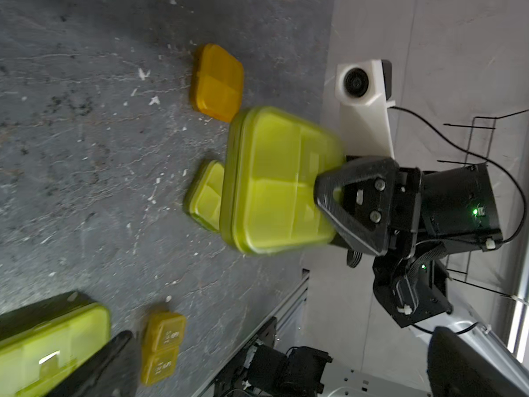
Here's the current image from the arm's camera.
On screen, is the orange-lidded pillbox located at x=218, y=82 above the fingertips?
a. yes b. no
a. yes
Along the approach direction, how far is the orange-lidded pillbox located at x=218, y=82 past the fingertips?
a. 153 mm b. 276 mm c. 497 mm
b. 276 mm
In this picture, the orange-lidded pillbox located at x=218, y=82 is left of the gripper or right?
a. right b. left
b. left
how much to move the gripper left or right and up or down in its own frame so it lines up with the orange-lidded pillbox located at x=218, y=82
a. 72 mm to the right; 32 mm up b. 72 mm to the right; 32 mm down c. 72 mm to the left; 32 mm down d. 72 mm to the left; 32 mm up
d. 72 mm to the left; 32 mm up
